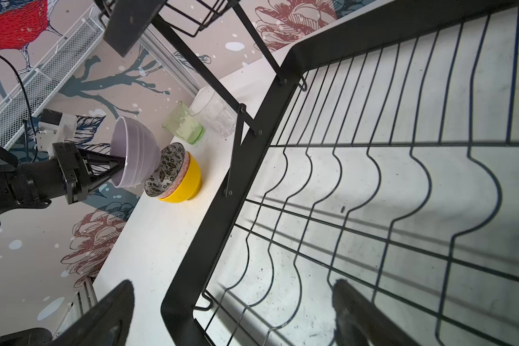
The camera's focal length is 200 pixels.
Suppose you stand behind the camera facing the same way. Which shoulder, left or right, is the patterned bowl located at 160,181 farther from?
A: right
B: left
A
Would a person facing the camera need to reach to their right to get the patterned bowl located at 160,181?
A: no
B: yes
B
